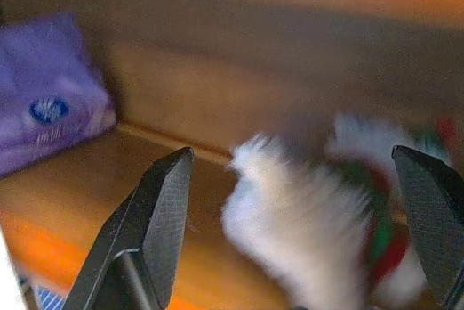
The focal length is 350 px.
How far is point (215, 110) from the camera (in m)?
0.301
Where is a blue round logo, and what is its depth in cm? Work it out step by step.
Location: (40, 117)
Edge pixels: (48, 98), (51, 123)
Size in pixels = √((51 - 48)² + (123 - 98)²) = 25 px
Actual size ≈ 2.1 cm
Distance from the camera = focal length · actual size / size in pixels = 350 · 2.1 / 25 = 29.4 cm
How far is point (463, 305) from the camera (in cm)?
7.4
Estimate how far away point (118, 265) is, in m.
0.069
